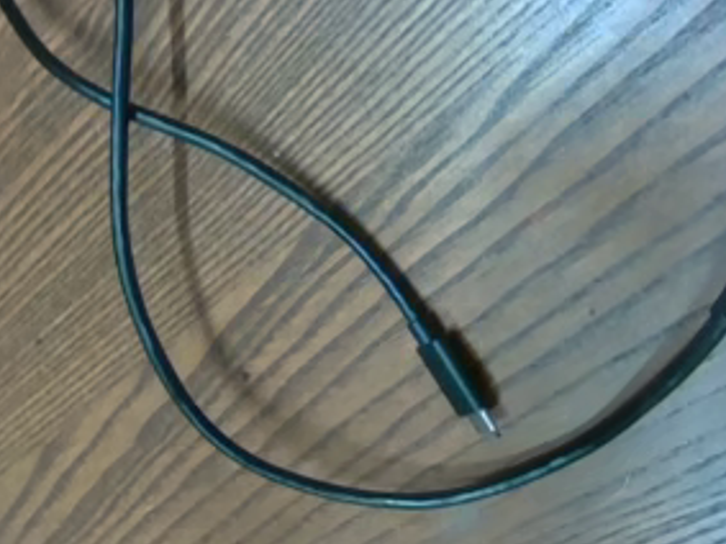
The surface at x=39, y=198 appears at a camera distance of 27.6 cm.
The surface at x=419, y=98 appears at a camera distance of 21.0 cm.
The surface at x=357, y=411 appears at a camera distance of 24.8 cm.
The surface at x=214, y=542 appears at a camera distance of 29.4 cm.
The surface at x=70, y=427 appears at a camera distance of 30.8 cm.
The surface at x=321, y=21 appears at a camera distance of 21.4 cm.
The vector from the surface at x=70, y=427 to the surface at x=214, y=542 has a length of 7.1 cm.
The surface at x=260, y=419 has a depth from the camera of 26.6 cm.
